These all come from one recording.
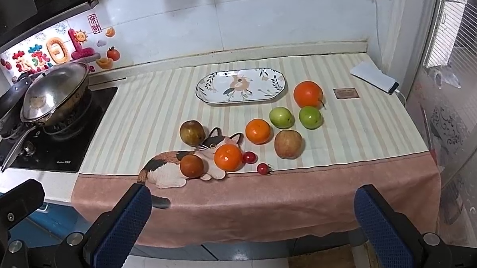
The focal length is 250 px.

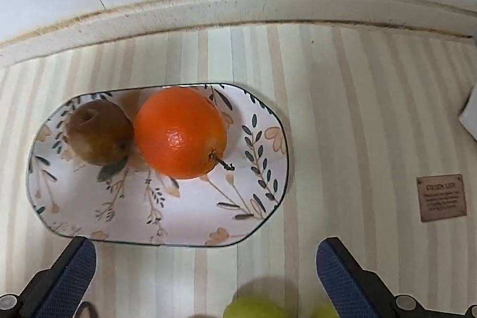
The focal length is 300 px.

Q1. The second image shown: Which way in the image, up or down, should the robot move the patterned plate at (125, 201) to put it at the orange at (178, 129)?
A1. up

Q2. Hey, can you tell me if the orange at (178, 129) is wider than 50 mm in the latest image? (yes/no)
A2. yes

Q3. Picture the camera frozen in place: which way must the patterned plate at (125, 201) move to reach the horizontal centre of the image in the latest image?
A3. right

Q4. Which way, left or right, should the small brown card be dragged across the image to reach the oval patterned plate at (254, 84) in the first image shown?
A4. left

